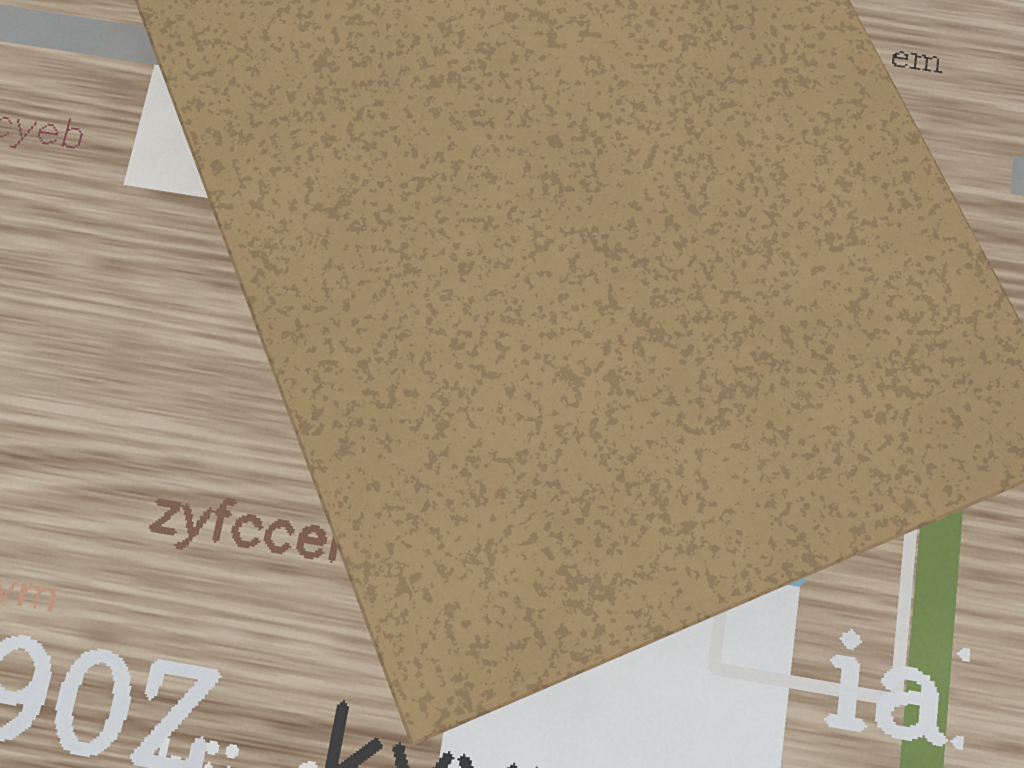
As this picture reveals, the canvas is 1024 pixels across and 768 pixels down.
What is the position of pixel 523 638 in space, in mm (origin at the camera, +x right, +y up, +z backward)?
(2, -49, -186)

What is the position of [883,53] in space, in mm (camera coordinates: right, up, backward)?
(92, 82, -239)

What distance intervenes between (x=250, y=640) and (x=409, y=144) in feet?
0.375

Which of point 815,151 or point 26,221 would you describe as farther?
point 26,221

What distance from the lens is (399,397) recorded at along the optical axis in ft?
0.641

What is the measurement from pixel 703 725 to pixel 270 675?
0.095 metres

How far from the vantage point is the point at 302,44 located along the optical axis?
21.1 centimetres

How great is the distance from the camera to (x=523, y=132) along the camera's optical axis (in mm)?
206

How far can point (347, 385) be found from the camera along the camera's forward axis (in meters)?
0.196

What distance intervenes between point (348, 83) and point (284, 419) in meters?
0.077

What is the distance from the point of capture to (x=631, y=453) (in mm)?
193

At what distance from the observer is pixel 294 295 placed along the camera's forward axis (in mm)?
200

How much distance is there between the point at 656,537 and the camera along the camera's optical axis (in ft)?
0.622

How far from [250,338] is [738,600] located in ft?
0.408

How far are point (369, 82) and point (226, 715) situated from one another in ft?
0.464

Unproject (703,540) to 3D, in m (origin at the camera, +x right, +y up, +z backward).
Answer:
(0.038, -0.031, -0.189)

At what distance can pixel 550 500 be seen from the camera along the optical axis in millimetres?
191

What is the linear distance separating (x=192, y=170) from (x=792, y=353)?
0.148m

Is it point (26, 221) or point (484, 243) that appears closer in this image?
point (484, 243)

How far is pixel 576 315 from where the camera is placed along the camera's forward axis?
0.198 m
